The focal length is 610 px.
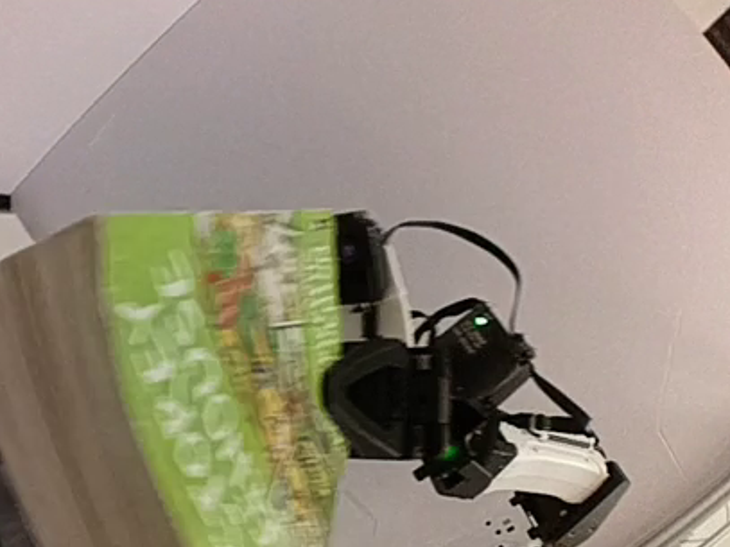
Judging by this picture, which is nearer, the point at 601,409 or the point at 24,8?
the point at 24,8

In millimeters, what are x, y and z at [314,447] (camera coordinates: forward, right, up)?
(221, -18, -65)

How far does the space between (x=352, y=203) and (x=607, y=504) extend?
0.493 meters

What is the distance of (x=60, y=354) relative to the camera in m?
0.099

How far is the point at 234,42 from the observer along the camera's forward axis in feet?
2.700

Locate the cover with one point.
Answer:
[234, 433]

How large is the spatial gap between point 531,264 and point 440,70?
11.21 inches

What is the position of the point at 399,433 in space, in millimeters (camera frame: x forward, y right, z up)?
(319, 19, -85)

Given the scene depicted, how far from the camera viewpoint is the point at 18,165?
32.35 inches

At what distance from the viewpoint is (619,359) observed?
2.592 feet

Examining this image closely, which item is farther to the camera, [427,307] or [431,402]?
[427,307]

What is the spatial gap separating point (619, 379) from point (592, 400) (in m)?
0.048

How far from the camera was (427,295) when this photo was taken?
817 mm

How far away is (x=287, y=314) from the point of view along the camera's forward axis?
217mm

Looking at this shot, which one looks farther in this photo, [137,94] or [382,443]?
[137,94]

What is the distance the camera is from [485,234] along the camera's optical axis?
802mm

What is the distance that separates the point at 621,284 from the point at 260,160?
1.715ft

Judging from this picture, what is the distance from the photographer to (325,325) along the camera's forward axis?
0.277 m
